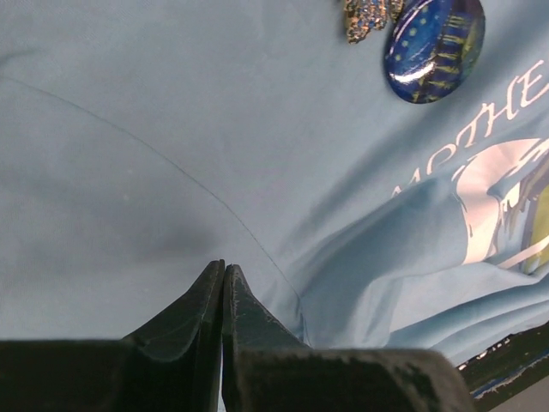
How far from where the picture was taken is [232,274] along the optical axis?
0.410 ft

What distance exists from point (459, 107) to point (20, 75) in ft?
0.556

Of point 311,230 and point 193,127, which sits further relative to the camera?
point 311,230

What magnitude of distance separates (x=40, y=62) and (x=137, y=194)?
0.052 meters

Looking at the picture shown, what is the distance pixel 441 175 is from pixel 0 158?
18.1 cm

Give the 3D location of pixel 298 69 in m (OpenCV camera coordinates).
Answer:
(0.009, -0.050, 0.137)

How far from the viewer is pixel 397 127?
0.165m

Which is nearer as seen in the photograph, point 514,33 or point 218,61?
point 218,61

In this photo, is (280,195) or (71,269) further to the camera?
(280,195)

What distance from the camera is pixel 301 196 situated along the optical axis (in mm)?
164

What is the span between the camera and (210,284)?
0.366 ft

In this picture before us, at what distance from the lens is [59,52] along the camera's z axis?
0.337 ft

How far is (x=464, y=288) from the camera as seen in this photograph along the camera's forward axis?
227 millimetres

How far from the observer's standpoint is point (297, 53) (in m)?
0.134

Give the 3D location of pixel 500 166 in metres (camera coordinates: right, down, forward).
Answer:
(0.114, -0.020, 0.196)

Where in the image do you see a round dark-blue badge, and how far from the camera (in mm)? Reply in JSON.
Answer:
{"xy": [433, 39], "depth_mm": 149}

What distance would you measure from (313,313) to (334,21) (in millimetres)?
133

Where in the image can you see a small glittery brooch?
[371, 15]

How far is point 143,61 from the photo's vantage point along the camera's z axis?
113 millimetres
